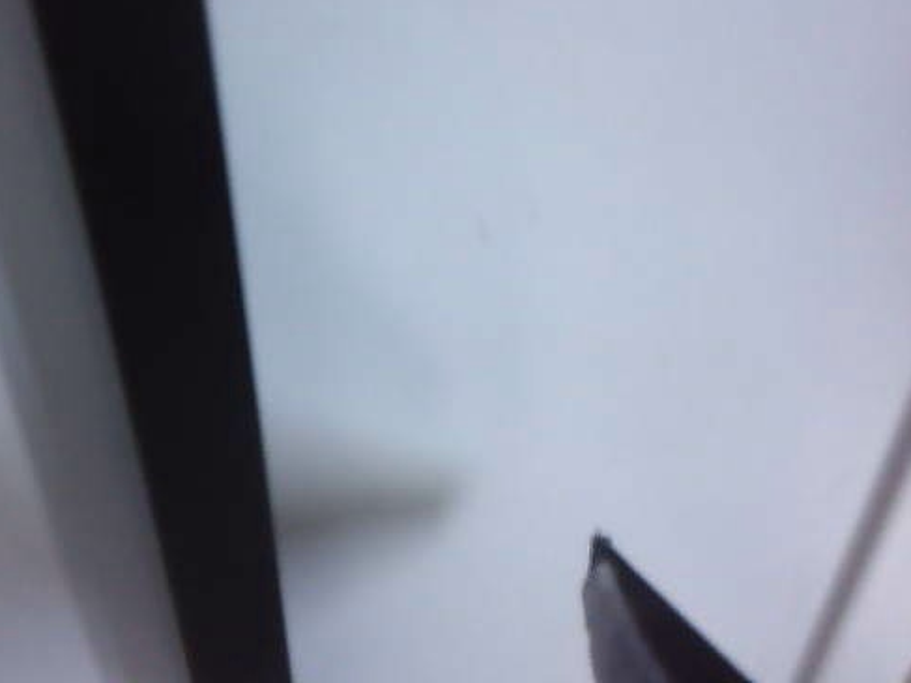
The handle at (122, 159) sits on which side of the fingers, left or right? Left.
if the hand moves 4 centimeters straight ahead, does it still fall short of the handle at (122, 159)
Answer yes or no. No.
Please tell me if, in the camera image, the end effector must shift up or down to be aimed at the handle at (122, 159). Up.
